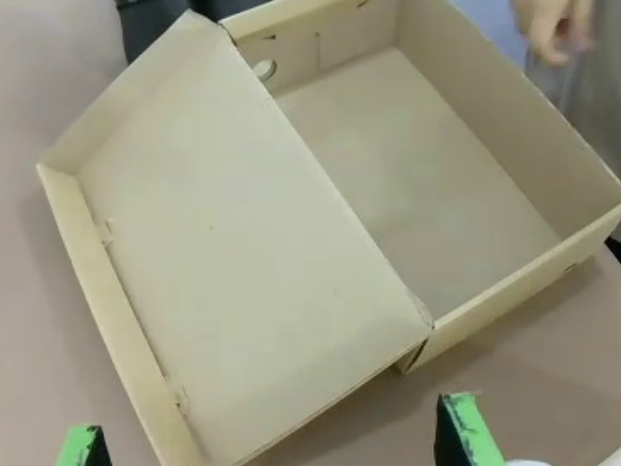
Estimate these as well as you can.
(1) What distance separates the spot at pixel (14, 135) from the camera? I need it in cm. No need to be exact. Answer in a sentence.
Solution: Looking through the camera, the spot at pixel (14, 135) is about 65 cm away.
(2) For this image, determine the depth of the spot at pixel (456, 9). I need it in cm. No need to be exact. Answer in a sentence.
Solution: Along the camera's viewing axis, the spot at pixel (456, 9) is 53 cm out.
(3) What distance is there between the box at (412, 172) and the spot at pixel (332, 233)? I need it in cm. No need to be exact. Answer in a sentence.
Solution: The real-world distance between the box at (412, 172) and the spot at pixel (332, 233) is approximately 18 cm.
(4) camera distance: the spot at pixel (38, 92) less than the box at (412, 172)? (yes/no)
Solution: no
